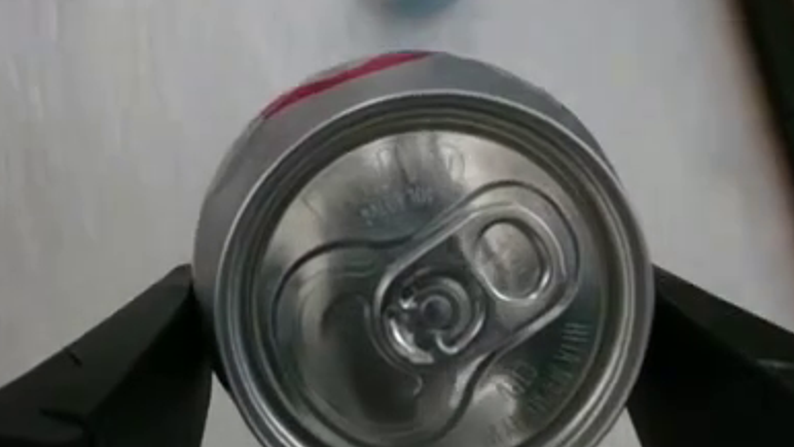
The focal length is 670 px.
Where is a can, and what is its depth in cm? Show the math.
Location: (422, 274)
Edge pixels: (218, 354), (631, 216)
Apparent span = √((631 − 218)² + (354 − 216)²) = 435 px
Actual span ≈ 5.6 cm
Depth = focal length × actual span / apparent span = 670 × 5.6 / 435 = 8.6 cm
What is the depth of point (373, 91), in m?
0.085
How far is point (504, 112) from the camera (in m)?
0.084
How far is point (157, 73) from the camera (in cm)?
30.5
